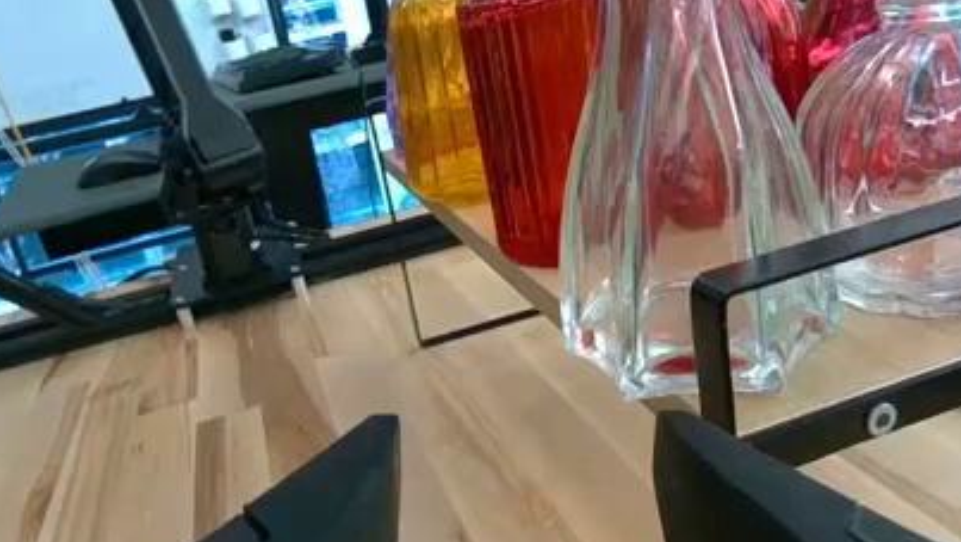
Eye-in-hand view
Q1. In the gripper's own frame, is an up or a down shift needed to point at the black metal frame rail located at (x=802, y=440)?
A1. Down.

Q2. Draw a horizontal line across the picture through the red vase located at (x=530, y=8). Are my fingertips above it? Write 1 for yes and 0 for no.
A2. 0.

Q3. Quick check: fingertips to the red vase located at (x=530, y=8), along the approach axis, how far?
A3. About 6.1 inches.

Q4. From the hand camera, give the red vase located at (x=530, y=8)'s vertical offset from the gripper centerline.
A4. Up: 2.4 inches.

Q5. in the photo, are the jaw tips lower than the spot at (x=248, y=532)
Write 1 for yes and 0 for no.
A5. 0.

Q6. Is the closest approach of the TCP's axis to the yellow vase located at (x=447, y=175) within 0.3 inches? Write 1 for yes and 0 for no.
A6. 0

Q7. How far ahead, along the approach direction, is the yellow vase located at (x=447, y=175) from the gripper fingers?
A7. About 10.6 inches.

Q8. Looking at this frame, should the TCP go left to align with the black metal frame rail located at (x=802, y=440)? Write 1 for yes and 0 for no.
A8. 0

